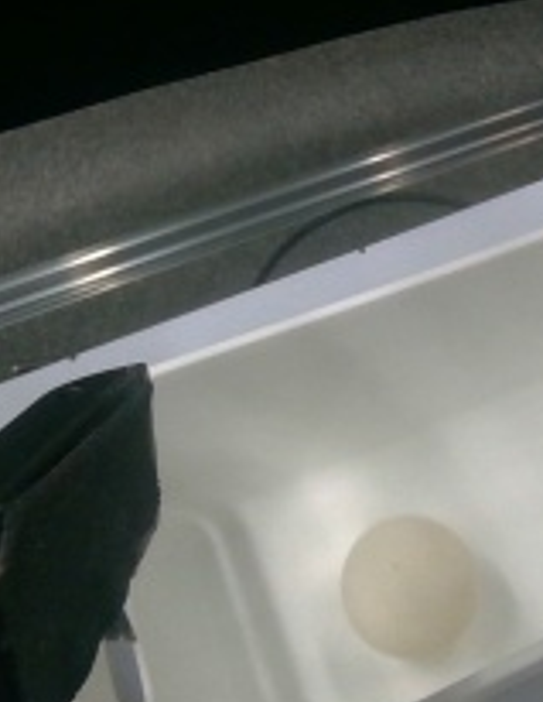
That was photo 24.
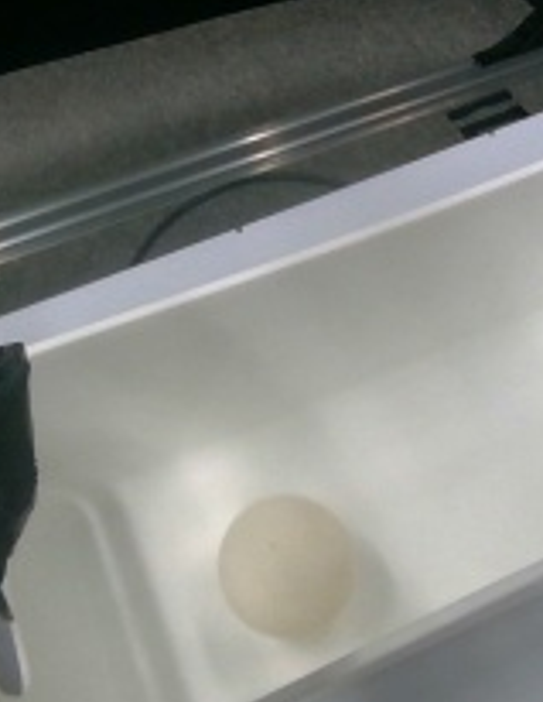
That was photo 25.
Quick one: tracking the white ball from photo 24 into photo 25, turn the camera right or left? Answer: left
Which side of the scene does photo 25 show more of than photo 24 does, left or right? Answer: right
